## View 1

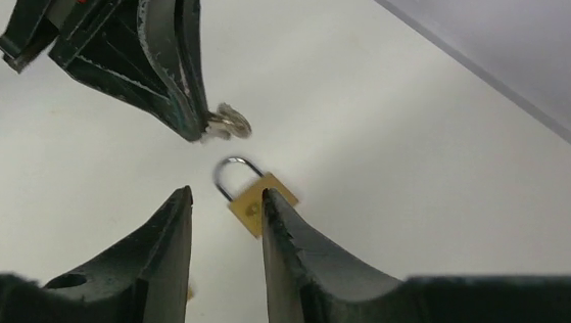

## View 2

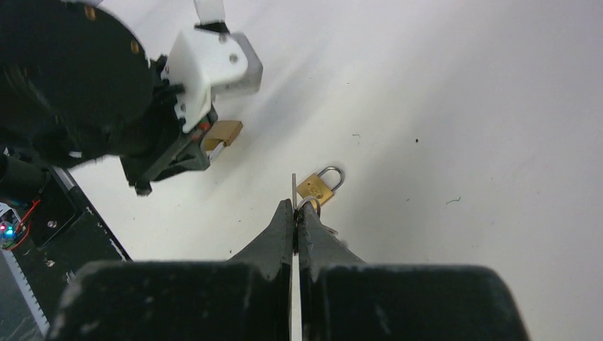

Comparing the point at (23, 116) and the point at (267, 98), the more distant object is the point at (267, 98).
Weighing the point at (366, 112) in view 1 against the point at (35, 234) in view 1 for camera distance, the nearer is the point at (35, 234) in view 1.
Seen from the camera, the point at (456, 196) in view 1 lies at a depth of 56 centimeters.
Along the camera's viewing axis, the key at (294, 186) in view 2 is 38 centimeters out.
